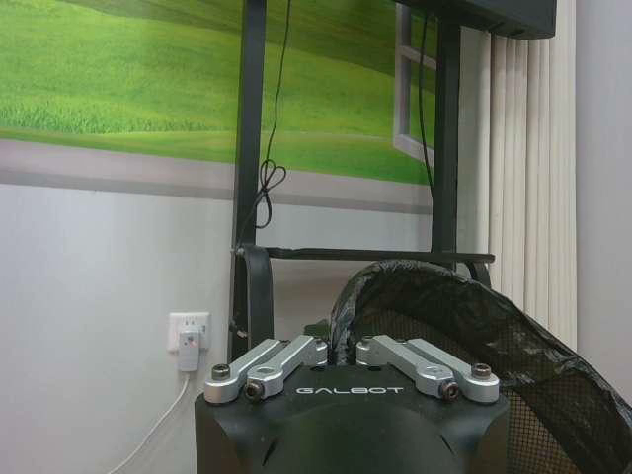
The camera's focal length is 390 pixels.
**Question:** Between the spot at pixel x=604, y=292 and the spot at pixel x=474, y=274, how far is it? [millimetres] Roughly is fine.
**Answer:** approximately 512 millimeters

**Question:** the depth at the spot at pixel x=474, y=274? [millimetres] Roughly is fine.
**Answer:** approximately 875 millimeters

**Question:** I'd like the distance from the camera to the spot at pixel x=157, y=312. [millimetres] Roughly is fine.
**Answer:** approximately 841 millimeters

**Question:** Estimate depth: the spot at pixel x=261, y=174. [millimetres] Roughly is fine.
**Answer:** approximately 910 millimeters

